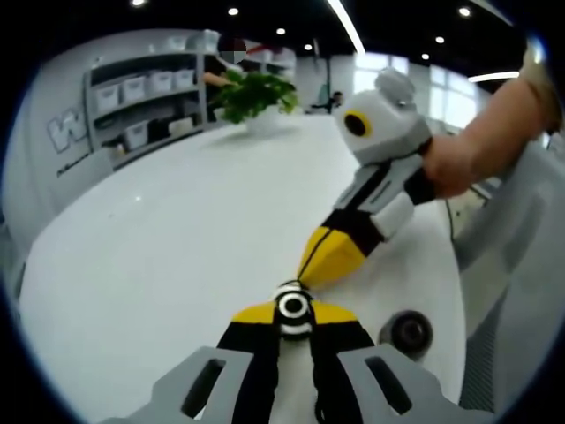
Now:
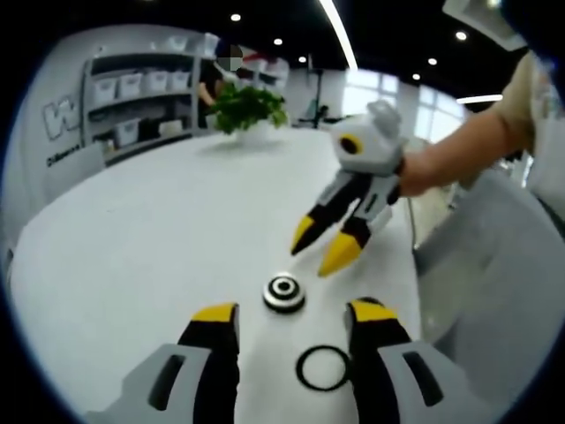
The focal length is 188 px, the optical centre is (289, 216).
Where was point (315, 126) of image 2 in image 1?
[328, 112]
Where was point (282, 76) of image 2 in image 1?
[290, 65]
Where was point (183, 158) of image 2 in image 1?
[190, 153]
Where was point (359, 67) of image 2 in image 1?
[367, 50]
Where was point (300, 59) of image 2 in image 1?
[306, 47]
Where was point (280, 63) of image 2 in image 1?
[286, 52]
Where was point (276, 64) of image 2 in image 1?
[282, 54]
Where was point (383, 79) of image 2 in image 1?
[392, 60]
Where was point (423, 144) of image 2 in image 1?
[440, 125]
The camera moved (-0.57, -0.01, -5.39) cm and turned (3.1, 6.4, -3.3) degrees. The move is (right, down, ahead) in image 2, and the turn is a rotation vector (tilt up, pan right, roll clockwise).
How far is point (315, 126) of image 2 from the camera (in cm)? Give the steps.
Same point in image 1: (328, 112)
Lens distortion: too large to triangulate
Depth ~ 193.6 cm
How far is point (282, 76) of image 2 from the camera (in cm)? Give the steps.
Same point in image 1: (290, 65)
Lens distortion: too large to triangulate
Depth ~ 345.4 cm
